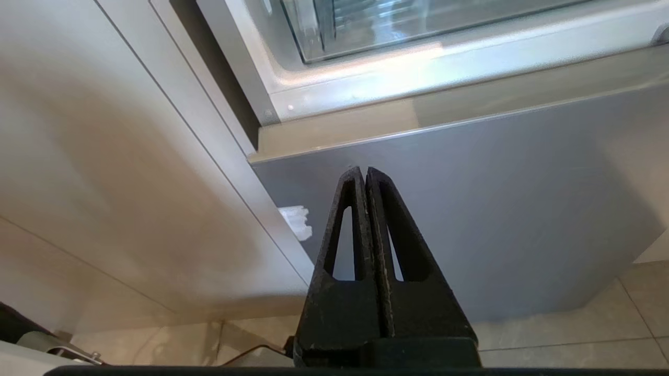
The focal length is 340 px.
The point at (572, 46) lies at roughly 361 mm from the camera.
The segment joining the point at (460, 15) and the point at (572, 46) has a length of 127 mm.
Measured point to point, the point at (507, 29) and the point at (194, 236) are 629 mm apart.
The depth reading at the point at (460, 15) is 354 mm.
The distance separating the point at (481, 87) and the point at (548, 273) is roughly 490 mm.
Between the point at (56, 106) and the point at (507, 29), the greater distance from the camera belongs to the point at (56, 106).
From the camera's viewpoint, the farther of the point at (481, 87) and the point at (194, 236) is the point at (194, 236).
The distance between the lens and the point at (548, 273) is 673 mm.
